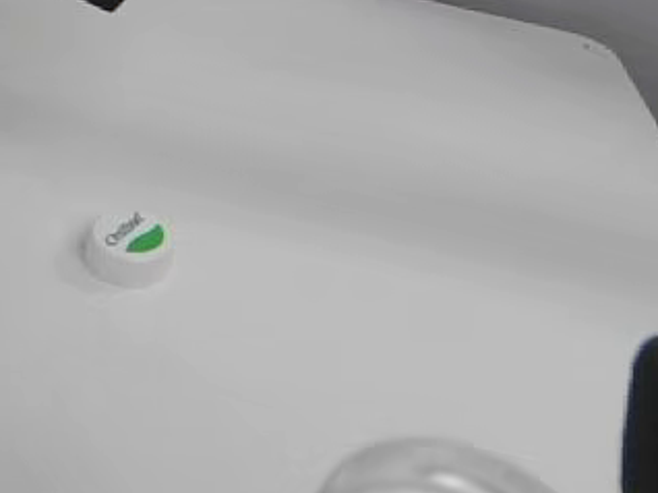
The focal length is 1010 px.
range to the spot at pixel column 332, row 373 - 36.4cm
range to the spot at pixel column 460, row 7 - 72.8cm
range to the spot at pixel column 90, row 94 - 48.0cm
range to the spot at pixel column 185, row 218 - 41.7cm
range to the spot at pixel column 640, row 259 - 48.4cm
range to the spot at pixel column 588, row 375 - 40.3cm
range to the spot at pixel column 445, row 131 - 54.0cm
